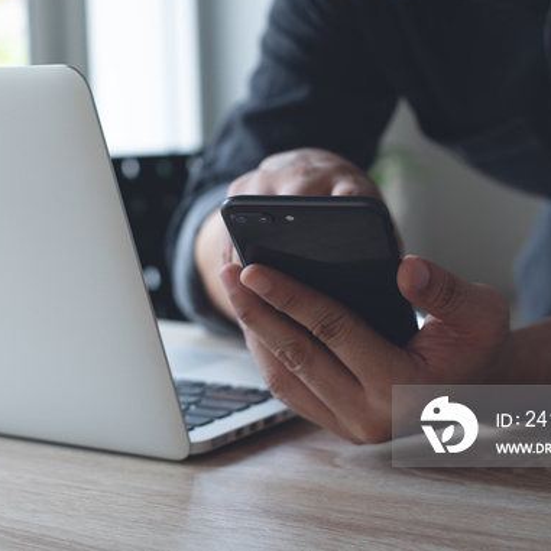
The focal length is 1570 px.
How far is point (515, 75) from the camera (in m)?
1.252
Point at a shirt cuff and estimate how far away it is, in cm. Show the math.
Pixel: (188, 269)
Opposite edges: (195, 200), (198, 323)
Size in pixels = √((198 − 195)² + (323 − 200)²) = 123 px
Real size ≈ 9.0 cm
Depth = focal length × real size / size in pixels = 1570 × 9.0 / 123 = 114.9 cm
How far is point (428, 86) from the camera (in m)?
1.295
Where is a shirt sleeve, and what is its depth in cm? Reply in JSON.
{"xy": [289, 99], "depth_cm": 124.2}
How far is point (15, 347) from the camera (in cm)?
87.2
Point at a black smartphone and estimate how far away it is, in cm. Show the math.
Pixel: (329, 252)
Opposite edges: (230, 197), (415, 314)
Size in pixels = √((415 − 230)² + (314 − 197)²) = 219 px
Real size ≈ 11.1 cm
Depth = focal length × real size / size in pixels = 1570 × 11.1 / 219 = 79.6 cm
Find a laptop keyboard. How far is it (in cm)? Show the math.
Pixel: (214, 401)
Opposite edges: (181, 404), (271, 396)
Size in pixels = √((271 − 181)² + (404 − 396)²) = 90 px
Real size ≈ 5.3 cm
Depth = focal length × real size / size in pixels = 1570 × 5.3 / 90 = 92.5 cm
